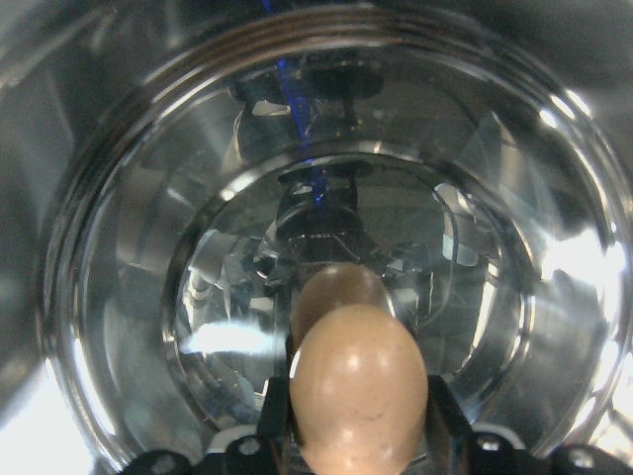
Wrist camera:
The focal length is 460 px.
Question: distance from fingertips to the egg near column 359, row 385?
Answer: 5.3 centimetres

